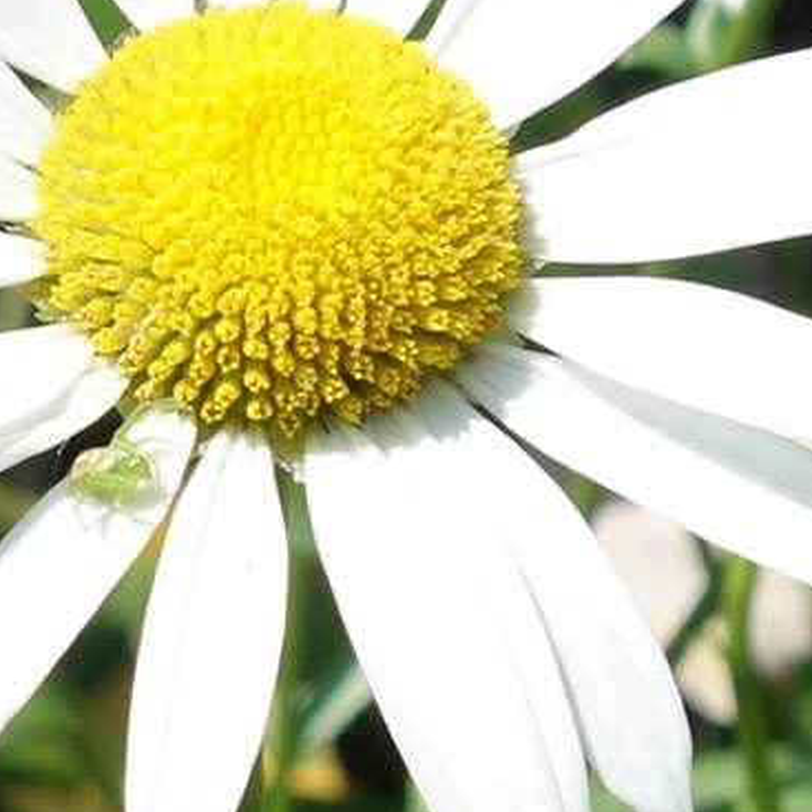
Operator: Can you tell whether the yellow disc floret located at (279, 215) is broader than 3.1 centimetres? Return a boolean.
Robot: False
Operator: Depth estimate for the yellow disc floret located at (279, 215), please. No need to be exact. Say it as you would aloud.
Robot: Fifteen centimetres
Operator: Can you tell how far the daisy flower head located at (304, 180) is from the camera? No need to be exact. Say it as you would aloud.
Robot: Fifteen centimetres
